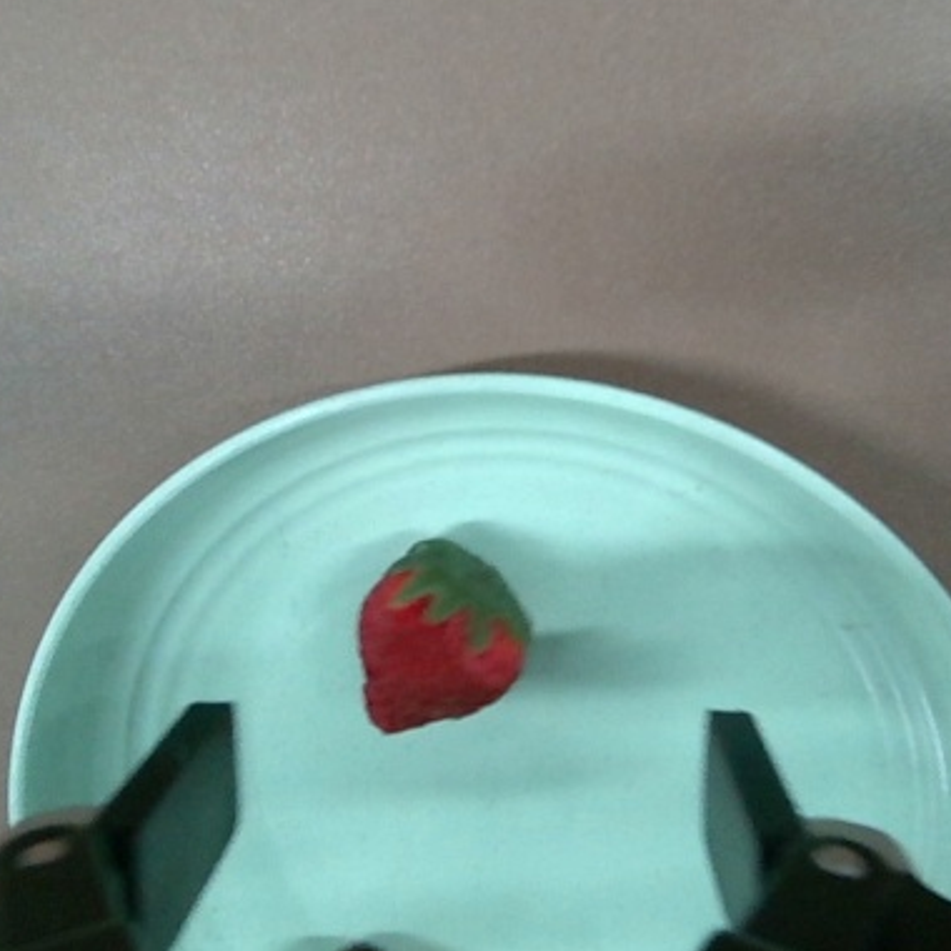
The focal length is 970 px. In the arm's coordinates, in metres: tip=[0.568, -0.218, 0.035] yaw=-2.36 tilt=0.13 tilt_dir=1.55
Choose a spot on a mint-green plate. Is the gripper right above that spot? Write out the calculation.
Mint-green plate: pixel (514, 849)
Going straight down, the gripper lands at: (486, 718)
Error right in the picture ≈ 0.003 m
Error up in the picture ≈ -0.038 m
Picture right, in the arm's axes = (cos(yaw), sin(yaw)) = (cos(-2.36), sin(-2.36)) = (-0.710, -0.704)
Picture up, in the arm's axes = (-sin(yaw), cos(yaw)) = (0.704, -0.710)
Move = error right · picture right + error up · picture up = 0.003 · (-0.710, -0.704) + (-0.038) · (0.704, -0.710) = (-0.029, 0.025) m
New position = tip + move = (0.568, -0.218) + (-0.029, 0.025) = (0.539, -0.193) m
Distance to move = √((-0.029)² + 0.025²) = 0.038 m
Lined up (within 0.02 m)? 0.038 ≥ 0.02, so no
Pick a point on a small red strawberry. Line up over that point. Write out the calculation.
Small red strawberry: pixel (441, 626)
Going straight down, the gripper lands at: (486, 718)
Error right in the picture ≈ -0.008 m
Error up in the picture ≈ 0.020 m
Picture right, in the arm's axes = (cos(yaw), sin(yaw)) = (cos(-2.36), sin(-2.36)) = (-0.710, -0.704)
Picture up, in the arm's axes = (-sin(yaw), cos(yaw)) = (0.704, -0.710)
Move = error right · picture right + error up · picture up = -0.008 · (-0.710, -0.704) + 0.020 · (0.704, -0.710) = (0.020, -0.009) m
New position = tip + move = (0.568, -0.218) + (0.020, -0.009) = (0.588, -0.227) m
Distance to move = √(0.020² + (-0.009)²) = 0.022 m
Lined up already (within 0.02 m)? 0.022 ≥ 0.02, so no
